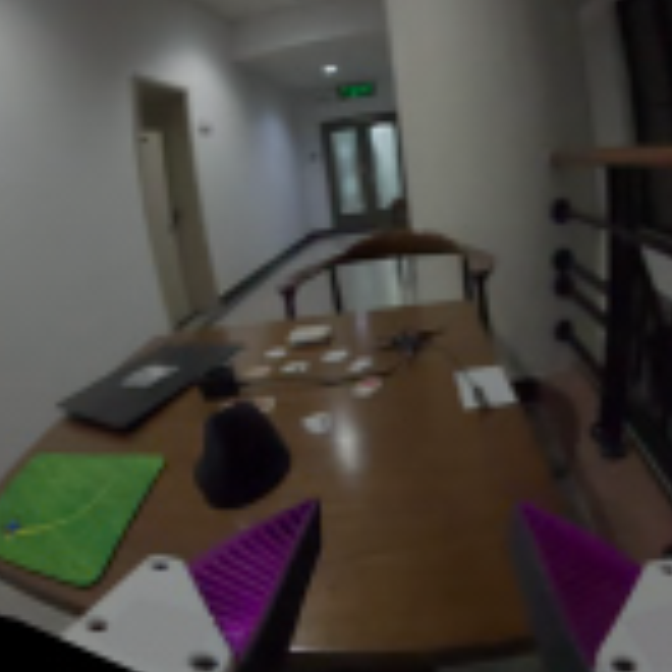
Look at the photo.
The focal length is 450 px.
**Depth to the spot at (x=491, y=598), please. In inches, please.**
9.7 in.

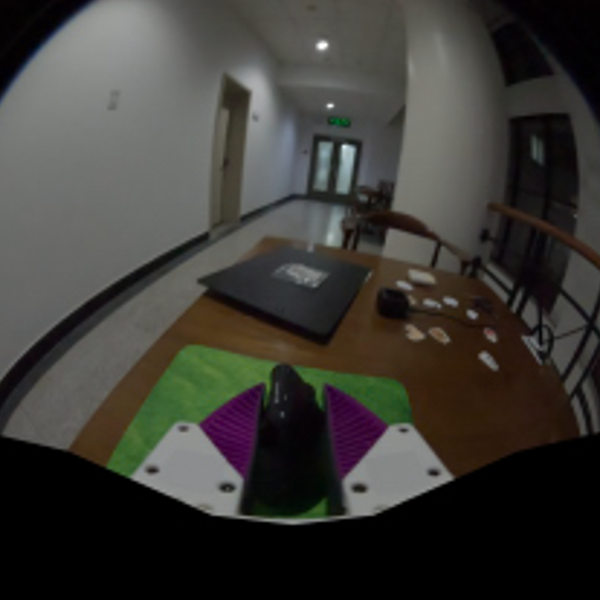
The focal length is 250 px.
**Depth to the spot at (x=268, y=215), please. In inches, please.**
166.6 in.

